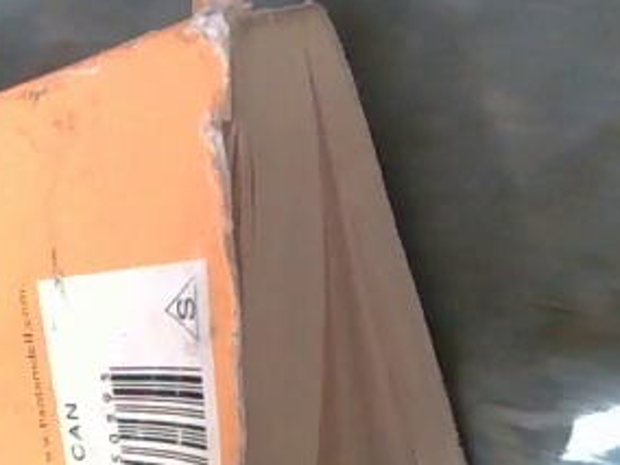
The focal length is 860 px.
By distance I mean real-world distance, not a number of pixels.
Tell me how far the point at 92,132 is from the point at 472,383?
6.0 centimetres

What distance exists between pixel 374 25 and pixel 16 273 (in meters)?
0.056

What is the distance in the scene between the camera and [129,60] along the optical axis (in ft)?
0.312

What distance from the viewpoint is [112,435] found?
4.08 inches

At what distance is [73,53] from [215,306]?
63 millimetres

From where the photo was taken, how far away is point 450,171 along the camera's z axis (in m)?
0.109

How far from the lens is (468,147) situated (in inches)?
4.20

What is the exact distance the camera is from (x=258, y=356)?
0.090m

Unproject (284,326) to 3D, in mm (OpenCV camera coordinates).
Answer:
(-3, 10, 92)

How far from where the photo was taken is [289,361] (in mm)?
92

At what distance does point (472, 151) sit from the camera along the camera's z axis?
0.106m

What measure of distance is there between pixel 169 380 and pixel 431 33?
0.051m

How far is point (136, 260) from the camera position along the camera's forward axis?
0.319 ft

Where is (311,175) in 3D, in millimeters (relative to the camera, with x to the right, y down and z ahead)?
(0, -6, 96)

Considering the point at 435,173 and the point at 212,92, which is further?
the point at 435,173

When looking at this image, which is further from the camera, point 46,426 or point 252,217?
point 46,426

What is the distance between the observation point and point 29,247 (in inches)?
4.32

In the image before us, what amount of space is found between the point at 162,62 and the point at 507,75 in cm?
4.0

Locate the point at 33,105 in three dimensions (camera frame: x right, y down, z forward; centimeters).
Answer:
(-3.5, -1.6, 10.6)

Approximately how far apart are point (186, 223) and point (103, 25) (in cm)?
5.1
